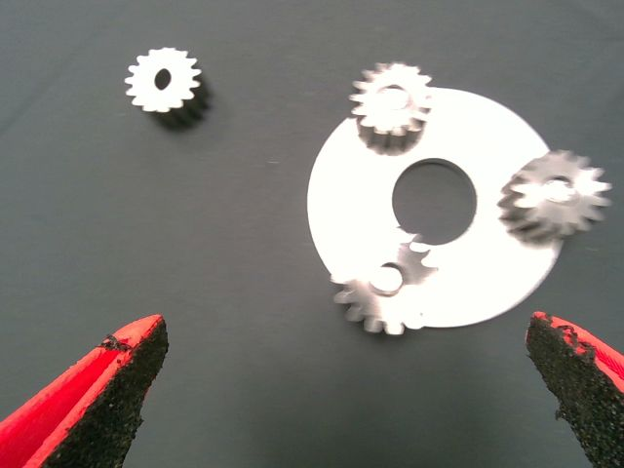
Q1. Please give distance of the larger gear at pixel [385, 287] from the smaller gear at pixel [163, 80].
1) 34 centimetres 2) 64 centimetres 3) 121 centimetres 4) 18 centimetres
A1. 4

Q2. I'd like the distance from the camera to the smaller gear at pixel [163, 80].
1) 55 centimetres 2) 15 centimetres 3) 23 centimetres 4) 35 centimetres
A2. 3

Q3. How far would I have to move to get from the round silver plate at pixel [341, 195] to the spot at pixel [448, 311] in a straight line?
1) 9 centimetres 2) 13 centimetres
A3. 1

Q4. Say the depth of the larger gear at pixel [385, 287].
1) 8 centimetres 2) 18 centimetres 3) 38 centimetres
A4. 2

Q5. What's the depth to the spot at pixel [326, 71]?
1) 7 centimetres 2) 4 centimetres 3) 13 centimetres 4) 23 centimetres
A5. 4

